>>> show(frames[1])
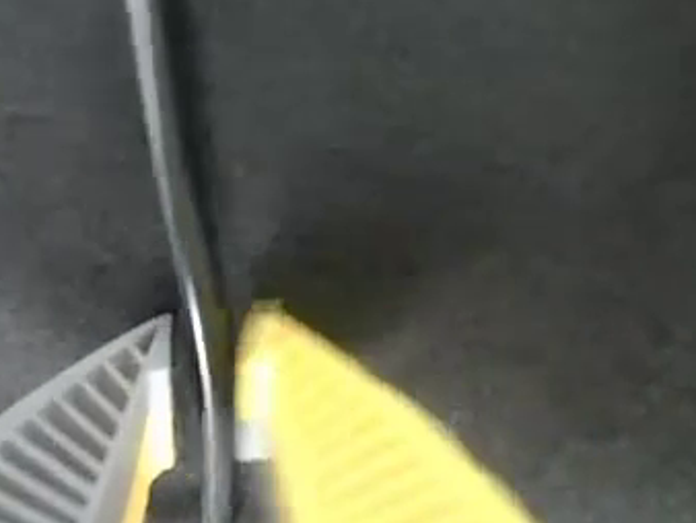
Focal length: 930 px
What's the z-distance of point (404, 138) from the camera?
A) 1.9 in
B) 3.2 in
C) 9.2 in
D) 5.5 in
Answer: D
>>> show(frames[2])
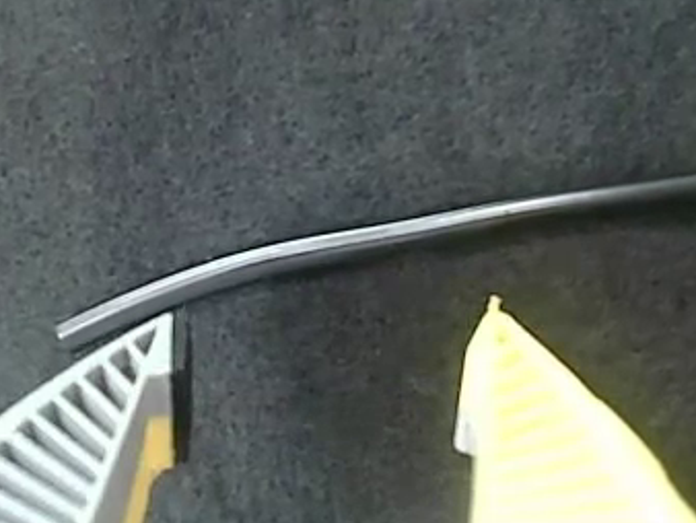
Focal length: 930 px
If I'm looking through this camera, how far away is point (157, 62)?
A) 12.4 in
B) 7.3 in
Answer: B
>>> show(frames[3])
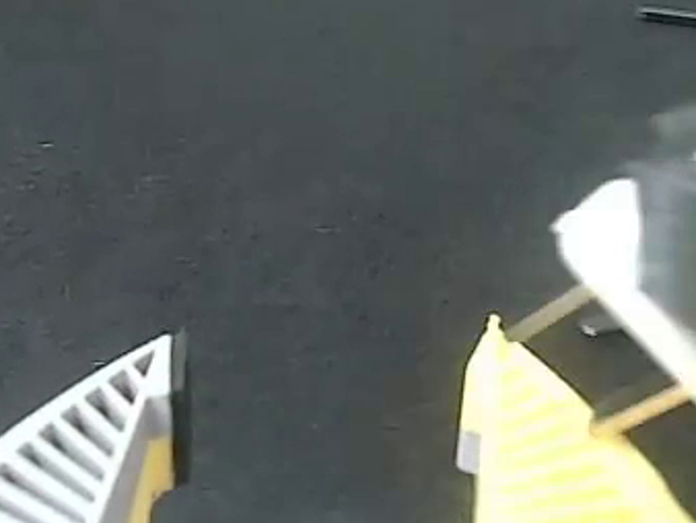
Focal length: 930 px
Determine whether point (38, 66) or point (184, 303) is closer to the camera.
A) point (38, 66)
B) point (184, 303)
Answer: B
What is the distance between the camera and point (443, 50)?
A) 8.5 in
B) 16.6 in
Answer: B
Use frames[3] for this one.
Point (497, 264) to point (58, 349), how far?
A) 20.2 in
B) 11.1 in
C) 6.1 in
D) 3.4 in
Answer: C
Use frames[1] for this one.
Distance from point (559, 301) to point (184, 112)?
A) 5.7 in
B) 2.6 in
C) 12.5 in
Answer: B
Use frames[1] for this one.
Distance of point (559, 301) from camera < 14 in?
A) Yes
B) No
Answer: A
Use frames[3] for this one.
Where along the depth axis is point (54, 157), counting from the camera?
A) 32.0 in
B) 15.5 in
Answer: B
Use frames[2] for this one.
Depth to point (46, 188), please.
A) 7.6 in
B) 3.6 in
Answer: A
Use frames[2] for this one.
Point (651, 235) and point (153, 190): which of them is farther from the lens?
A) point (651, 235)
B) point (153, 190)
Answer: B
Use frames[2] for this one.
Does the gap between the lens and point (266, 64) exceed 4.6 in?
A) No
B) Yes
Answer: B
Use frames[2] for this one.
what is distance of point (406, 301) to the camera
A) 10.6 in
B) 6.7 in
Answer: B
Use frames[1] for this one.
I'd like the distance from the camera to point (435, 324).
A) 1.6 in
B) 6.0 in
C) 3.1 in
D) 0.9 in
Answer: B
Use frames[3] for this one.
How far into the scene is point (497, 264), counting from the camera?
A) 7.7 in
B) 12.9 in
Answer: B
